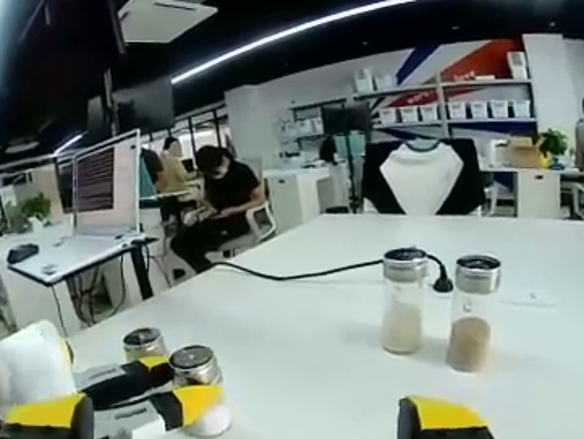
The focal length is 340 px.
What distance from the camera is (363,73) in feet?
16.53

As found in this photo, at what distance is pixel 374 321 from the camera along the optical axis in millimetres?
481

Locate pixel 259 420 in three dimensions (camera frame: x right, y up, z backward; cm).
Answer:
(-2.8, -20.4, -30.3)

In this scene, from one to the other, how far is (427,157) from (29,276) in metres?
1.28

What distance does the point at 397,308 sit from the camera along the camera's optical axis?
0.38 m

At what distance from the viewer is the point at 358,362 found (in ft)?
1.27

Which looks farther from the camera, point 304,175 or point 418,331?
point 304,175

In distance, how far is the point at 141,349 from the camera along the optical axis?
307 millimetres

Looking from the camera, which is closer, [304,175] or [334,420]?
[334,420]

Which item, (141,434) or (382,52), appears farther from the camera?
(382,52)

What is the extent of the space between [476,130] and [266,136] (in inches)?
137.51

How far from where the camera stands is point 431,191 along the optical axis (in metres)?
1.17

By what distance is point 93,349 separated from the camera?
457 millimetres

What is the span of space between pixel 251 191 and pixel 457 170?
1423 mm

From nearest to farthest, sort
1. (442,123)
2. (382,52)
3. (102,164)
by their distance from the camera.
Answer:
(102,164), (442,123), (382,52)

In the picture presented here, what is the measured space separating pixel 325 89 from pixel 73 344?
5.59m

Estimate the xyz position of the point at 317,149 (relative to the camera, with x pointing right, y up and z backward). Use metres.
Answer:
(0.449, 1.170, -5.663)

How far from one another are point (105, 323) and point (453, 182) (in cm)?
114.3

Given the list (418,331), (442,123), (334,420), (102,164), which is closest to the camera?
(334,420)

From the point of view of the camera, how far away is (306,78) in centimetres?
552.0

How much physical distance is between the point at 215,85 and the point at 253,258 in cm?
561.2

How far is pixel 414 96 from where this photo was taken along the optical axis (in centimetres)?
474.4

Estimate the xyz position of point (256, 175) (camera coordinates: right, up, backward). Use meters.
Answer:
(-0.242, 0.303, -2.334)
